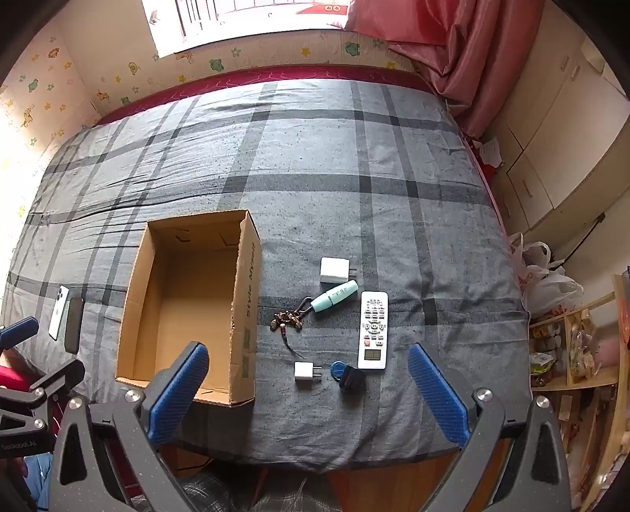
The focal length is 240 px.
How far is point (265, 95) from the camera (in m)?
0.673
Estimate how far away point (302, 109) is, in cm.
64.0
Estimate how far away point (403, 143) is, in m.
0.580
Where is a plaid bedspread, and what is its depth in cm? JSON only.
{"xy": [364, 173], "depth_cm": 53.7}
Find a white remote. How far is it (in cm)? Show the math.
Position in the image: (373, 333)
Edge pixels: (359, 329), (387, 331)
Size in the image = sqrt((387 - 359)^2 + (331 - 329)^2) = 28 px
True size ≈ 4.7 cm
Depth = focal length * true size / size in the image = 240 * 4.7 / 28 = 40.3 cm
